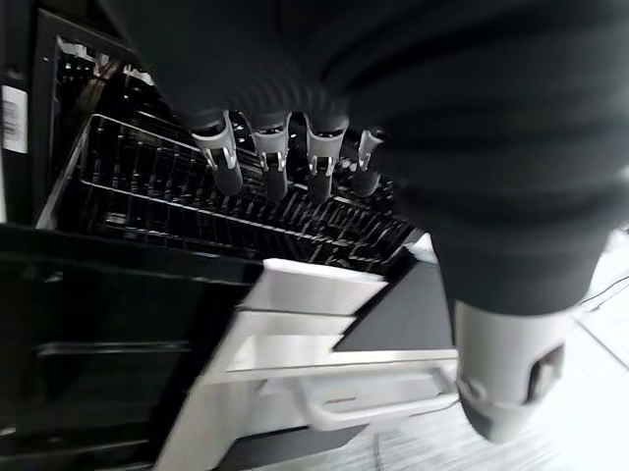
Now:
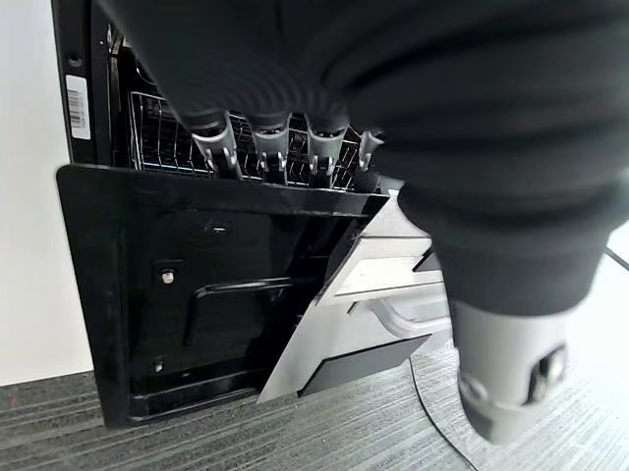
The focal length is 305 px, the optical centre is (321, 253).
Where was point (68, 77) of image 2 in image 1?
[5, 87]
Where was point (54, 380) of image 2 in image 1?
out of view
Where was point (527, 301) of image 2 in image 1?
on the gripper
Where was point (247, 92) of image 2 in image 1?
on the gripper
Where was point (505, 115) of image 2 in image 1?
on the gripper
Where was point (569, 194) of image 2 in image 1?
on the gripper
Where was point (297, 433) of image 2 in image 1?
out of view
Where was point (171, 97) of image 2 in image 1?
on the gripper
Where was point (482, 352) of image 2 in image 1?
on the gripper
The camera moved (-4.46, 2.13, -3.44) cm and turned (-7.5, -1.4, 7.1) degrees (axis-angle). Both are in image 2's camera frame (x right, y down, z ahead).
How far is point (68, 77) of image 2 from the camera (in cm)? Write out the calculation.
In image 1: (5, 87)
Lens distortion: too large to triangulate
Estimated depth ≈ 26.6 cm
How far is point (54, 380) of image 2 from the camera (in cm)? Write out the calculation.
In image 1: out of view, so can't triangulate
Estimated depth ≈ 54.7 cm
